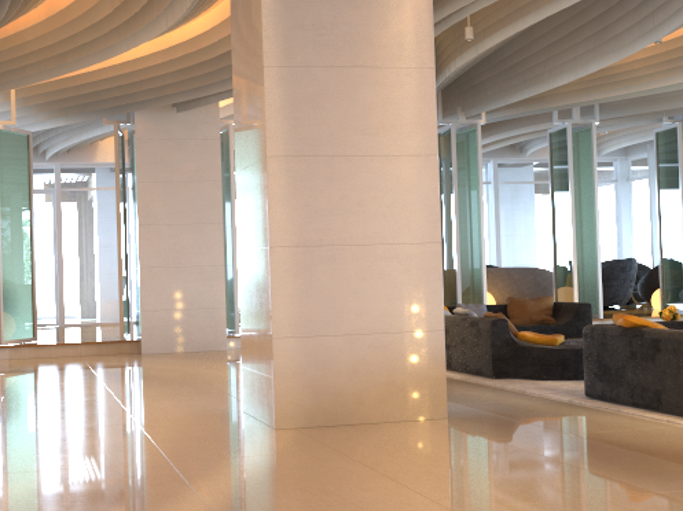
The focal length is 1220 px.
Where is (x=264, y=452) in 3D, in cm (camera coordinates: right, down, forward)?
(-46, 118, 727)

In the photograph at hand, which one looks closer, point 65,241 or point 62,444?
point 62,444

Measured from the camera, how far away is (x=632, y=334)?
8798mm

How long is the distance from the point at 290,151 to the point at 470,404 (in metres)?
2.58

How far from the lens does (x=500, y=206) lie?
27325 millimetres

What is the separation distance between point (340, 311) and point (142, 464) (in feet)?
6.82

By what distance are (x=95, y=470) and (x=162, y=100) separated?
10794 mm

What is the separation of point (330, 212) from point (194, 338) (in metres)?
9.68

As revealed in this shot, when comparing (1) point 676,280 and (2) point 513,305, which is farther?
(1) point 676,280

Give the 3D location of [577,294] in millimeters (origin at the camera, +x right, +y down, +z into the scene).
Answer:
(3805, 631, 19688)

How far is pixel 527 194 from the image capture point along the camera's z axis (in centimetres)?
2749

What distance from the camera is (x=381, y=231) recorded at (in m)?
8.57

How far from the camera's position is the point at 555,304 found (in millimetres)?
16224

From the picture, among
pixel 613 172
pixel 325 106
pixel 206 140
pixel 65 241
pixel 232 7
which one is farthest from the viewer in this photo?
pixel 613 172

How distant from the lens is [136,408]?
32.9 feet

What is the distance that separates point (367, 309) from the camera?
8529mm

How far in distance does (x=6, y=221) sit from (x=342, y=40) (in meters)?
10.4

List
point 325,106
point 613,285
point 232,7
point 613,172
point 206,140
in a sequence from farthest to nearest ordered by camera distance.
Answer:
1. point 613,172
2. point 613,285
3. point 206,140
4. point 232,7
5. point 325,106

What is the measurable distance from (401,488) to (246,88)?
159 inches

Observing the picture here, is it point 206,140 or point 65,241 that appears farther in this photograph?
point 65,241

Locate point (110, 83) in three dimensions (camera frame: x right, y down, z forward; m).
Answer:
(-3.19, -2.38, 16.78)

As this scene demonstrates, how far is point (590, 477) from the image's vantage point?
6.05 metres

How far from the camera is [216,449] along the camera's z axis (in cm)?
745
